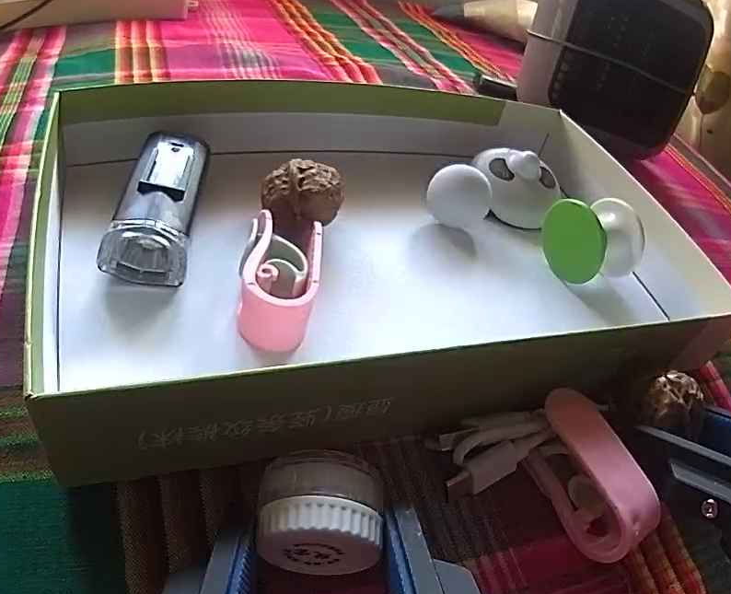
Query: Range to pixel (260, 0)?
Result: About 438 millimeters
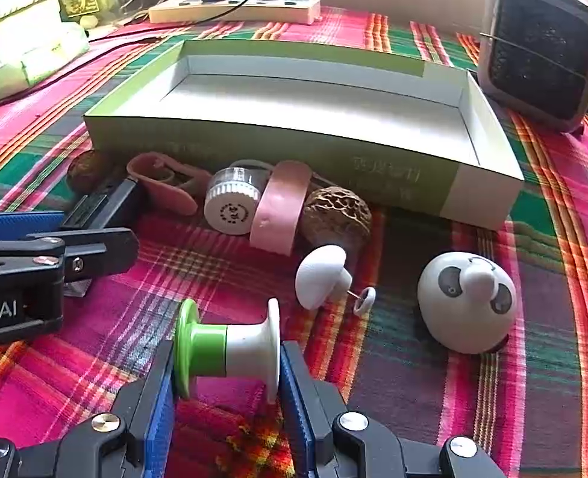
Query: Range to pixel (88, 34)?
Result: About 459 millimeters
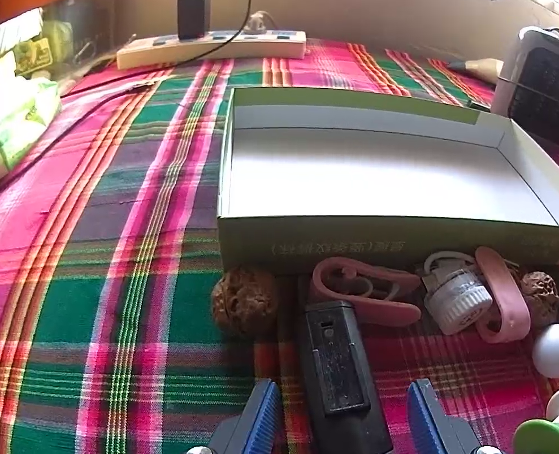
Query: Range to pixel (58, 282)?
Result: About 157 millimeters
